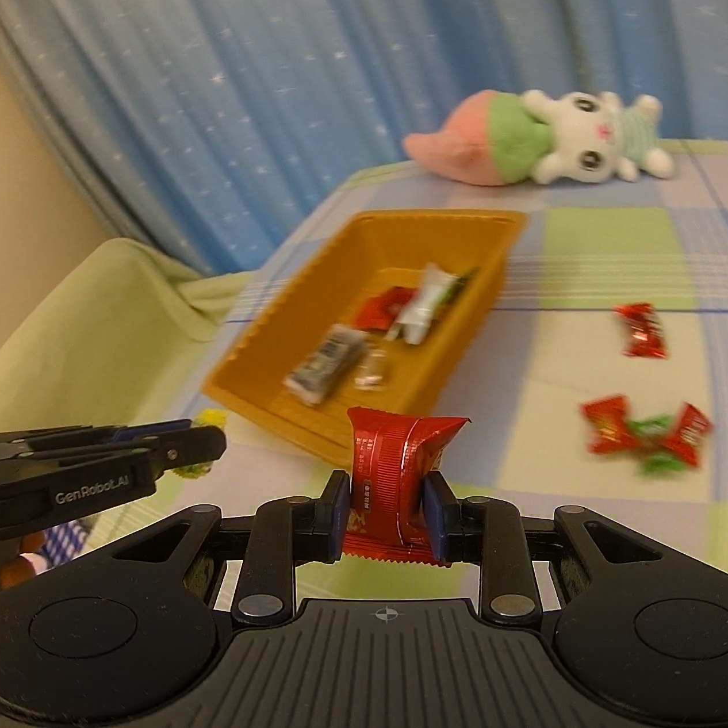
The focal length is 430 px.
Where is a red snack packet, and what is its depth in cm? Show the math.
Position in the image: (398, 448)
Edge pixels: (393, 560), (408, 415)
Span in pixels = sqrt((408 - 393)^2 + (560 - 415)^2) = 146 px
True span ≈ 5.1 cm
Distance = focal length * true span / span in pixels = 430 * 5.1 / 146 = 15.0 cm
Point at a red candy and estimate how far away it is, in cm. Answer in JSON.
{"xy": [685, 438], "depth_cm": 21.9}
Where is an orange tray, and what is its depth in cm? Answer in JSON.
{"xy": [379, 251], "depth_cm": 48.1}
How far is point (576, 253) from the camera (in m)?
0.392
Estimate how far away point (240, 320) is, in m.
0.562
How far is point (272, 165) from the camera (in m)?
0.907
